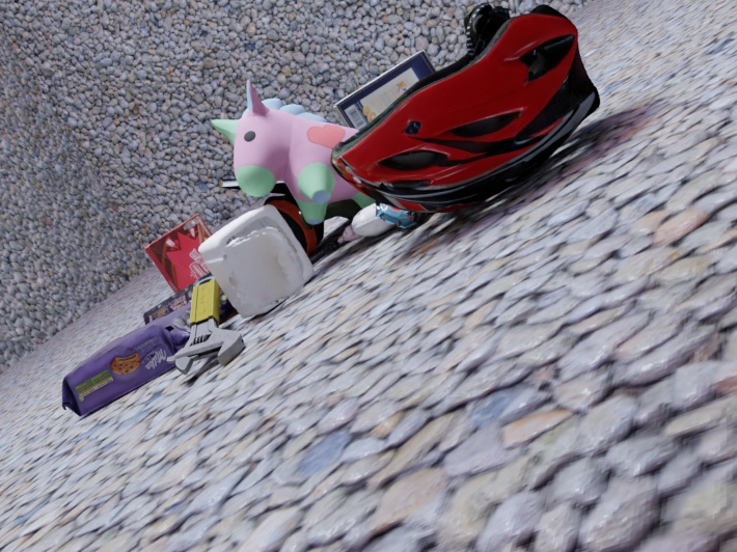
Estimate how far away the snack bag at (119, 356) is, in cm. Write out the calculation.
Edge pixels: (61, 399), (188, 330)
Real size ≈ 17.7 cm
Apparent size = √((188 - 61)² + (399 - 330)²) = 145 px
Focal length ≈ 950 px
Distance = focal length · real size / apparent size = 950 · 17.7 / 145 = 116.0 cm
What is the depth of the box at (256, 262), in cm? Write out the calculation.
Edge pixels: (231, 221), (283, 301)
Real size ≈ 10.8 cm
Apparent size = √((283 - 231)² + (301 - 221)²) = 95 px
Distance = focal length · real size / apparent size = 950 · 10.8 / 95 = 108.0 cm
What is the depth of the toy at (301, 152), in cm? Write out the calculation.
Edge pixels: (216, 130), (372, 200)
Real size ≈ 20.7 cm
Apparent size = √((372 - 216)² + (200 - 130)²) = 171 px
Distance = focal length · real size / apparent size = 950 · 20.7 / 171 = 115.0 cm
